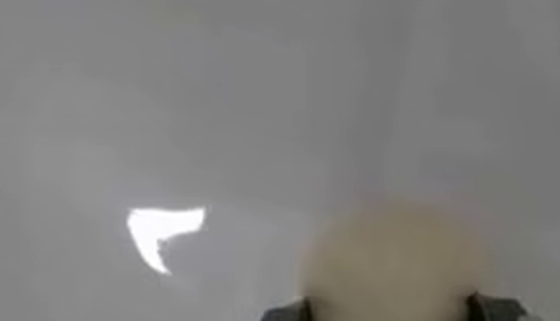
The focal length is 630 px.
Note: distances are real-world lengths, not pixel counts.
- spatial distance the spot at pixel <295, 260> to the spot at pixel <65, 184>: 0.086 m
- range the spot at pixel <195, 27> to the flat white round plate at <258, 56>: 0.025 m
- depth to the spot at pixel <486, 73>: 0.237 m
- distance from camera to the flat white round plate at <258, 56>: 0.235 m
- camera-to-spot at pixel <119, 274> distance: 0.236 m
